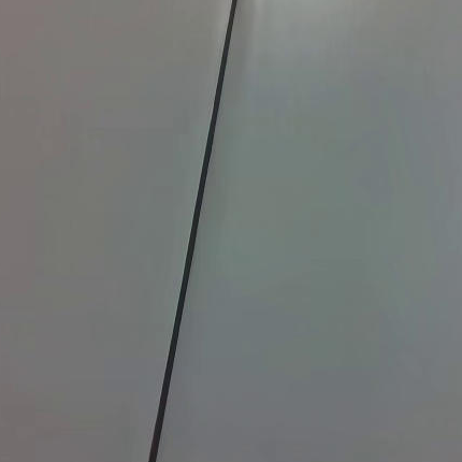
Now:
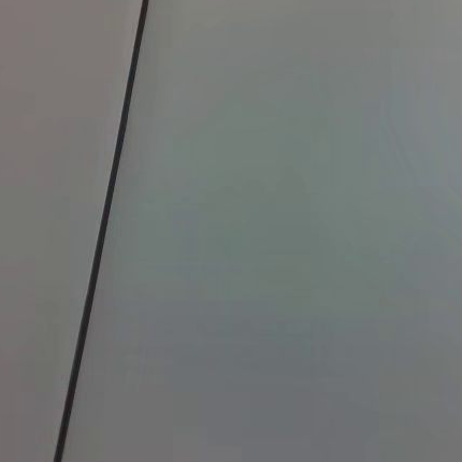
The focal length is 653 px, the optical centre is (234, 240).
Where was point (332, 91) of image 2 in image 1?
[392, 211]
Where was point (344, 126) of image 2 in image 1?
[405, 245]
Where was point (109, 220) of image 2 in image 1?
[178, 341]
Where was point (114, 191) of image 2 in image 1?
[183, 312]
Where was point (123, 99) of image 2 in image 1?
[191, 223]
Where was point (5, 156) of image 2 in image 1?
[87, 287]
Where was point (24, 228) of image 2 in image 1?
[101, 354]
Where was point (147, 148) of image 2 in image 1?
[214, 269]
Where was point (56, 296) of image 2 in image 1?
[128, 419]
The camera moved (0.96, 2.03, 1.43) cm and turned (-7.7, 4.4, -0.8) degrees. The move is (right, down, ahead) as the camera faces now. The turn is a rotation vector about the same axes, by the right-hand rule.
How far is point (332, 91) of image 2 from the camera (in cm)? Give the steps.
Match in image 1: (392, 211)
Lens distortion: small
With the camera's turn undone = (392, 211) rotated by (7.7, -4.4, 0.8) degrees = (343, 125)
Shift in y = 125 − 91 = 34 px
Pixels from centre = 125 − 240 = -115 px
Depth = (focal length × move down − pixels from centre × move ahead) ÷ shift = (653 × 2.03 − (-115) × 1.43) ÷ 34 = (1325.59 − (-164.45)) ÷ 34 = 1490.04 ÷ 34 = 43.8 cm
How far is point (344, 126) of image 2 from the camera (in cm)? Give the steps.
Match in image 1: (405, 245)
Lens distortion: small
With the camera's turn undone = (405, 245) rotated by (7.7, -4.4, 0.8) degrees = (354, 159)
Shift in y = 159 − 126 = 33 px
Pixels from centre = 159 − 240 = -81 px
Depth = (focal length × move down − pixels from centre × move ahead) ÷ shift = (653 × 2.03 − (-81) × 1.43) ÷ 33 = (1325.59 − (-115.83)) ÷ 33 = 1441.42 ÷ 33 = 43.7 cm
